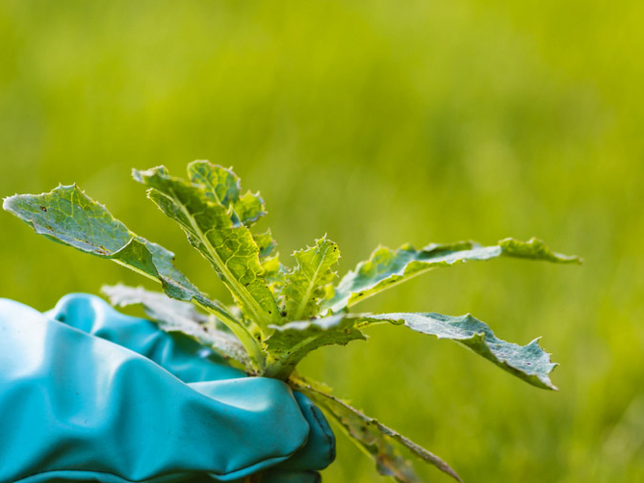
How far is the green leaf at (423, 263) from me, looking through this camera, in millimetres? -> 392 millimeters
